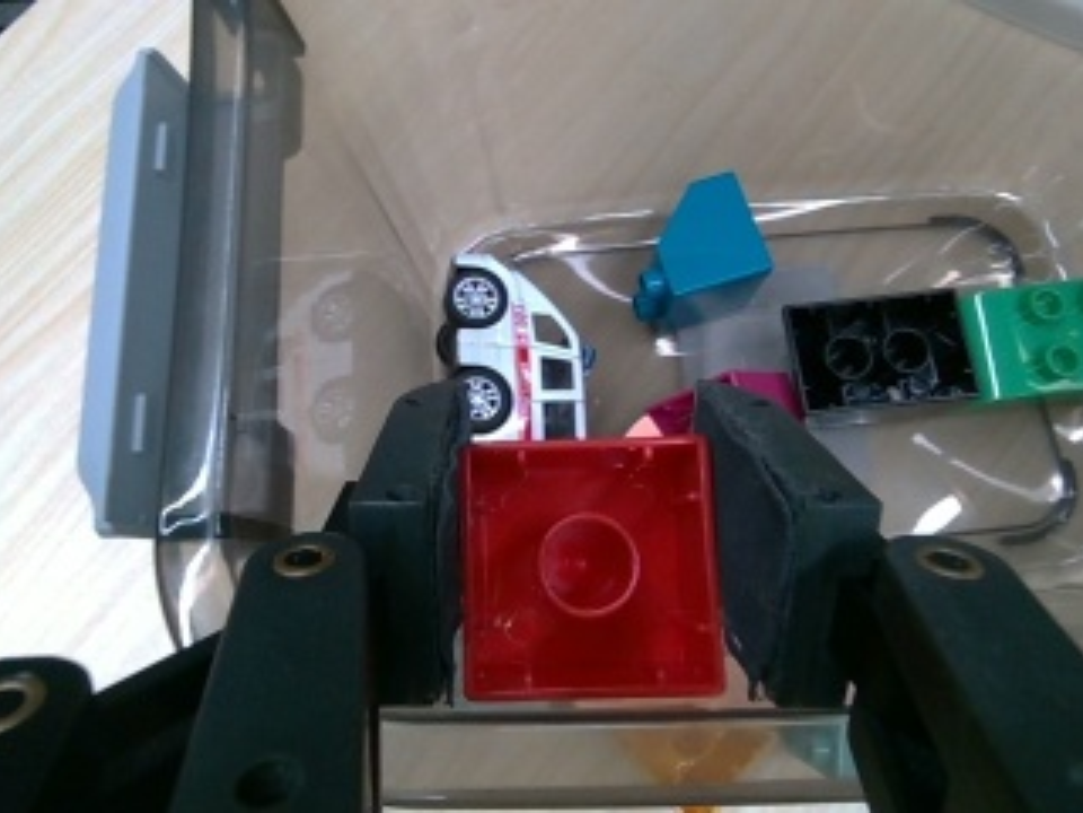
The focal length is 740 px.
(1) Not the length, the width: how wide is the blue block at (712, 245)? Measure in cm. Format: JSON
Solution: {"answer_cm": 3.4}
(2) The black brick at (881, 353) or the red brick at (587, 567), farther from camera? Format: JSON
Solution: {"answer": "black brick"}
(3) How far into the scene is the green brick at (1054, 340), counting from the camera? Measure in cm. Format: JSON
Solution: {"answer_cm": 20.3}
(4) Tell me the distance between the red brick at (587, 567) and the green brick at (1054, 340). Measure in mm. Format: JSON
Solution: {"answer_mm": 186}
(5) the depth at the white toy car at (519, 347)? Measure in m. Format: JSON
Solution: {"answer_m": 0.192}
